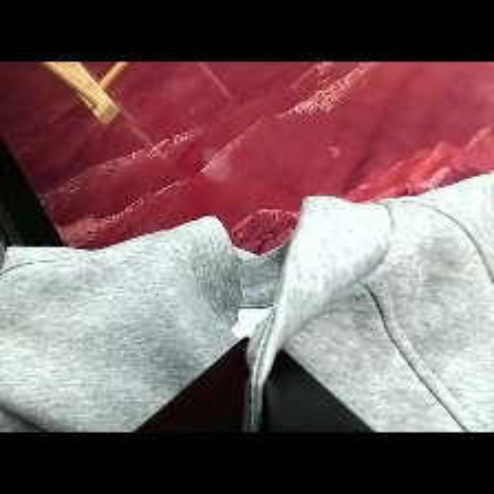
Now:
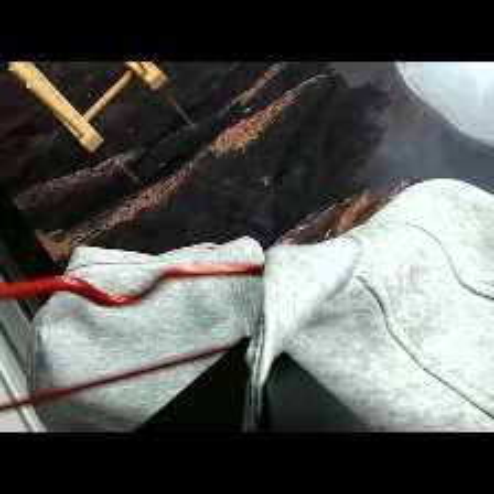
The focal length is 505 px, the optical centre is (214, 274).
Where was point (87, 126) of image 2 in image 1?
[102, 95]
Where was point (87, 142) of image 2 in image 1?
[101, 114]
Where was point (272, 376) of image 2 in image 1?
on the gripper
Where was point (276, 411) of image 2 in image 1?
on the gripper
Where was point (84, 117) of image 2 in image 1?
[100, 85]
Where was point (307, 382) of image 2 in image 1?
on the gripper
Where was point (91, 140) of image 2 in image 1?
[106, 111]
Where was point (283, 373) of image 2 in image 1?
on the gripper
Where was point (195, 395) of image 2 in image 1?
on the gripper
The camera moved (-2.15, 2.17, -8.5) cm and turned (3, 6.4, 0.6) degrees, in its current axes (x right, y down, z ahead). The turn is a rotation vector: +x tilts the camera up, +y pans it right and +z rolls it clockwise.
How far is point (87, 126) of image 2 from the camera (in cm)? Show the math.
Match in image 1: (102, 95)
Lens distortion: small
Without the rotation = (102, 95) rotated by (-3, -6.4, -0.6) degrees = (42, 121)
Disparity in x = 42 - 87 = -45 px
Pixels from centre = 42 - 214 = -172 px
Depth = (focal length * move right - pixels from centre * move ahead) / disparity = (505 * (-2.15) - (-172) * (-8.5)) / (-45) = (-1085.75 - 1462) / (-45) = -2547.75 / (-45) = 56.6 cm
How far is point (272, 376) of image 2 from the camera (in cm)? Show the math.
Match in image 1: it moves with the camera, so can't triangulate
Estimated depth ~ 13.2 cm
